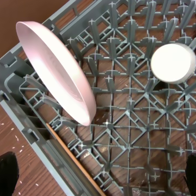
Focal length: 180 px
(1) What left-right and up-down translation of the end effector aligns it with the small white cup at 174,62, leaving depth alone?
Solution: 10.8 cm to the right / 0.9 cm up
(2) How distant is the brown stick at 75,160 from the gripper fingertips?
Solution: 26.8 cm
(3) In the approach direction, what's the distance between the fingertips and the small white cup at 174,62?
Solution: 19.0 cm
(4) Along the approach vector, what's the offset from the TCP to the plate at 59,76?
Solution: 23.2 cm
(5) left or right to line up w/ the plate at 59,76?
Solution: left
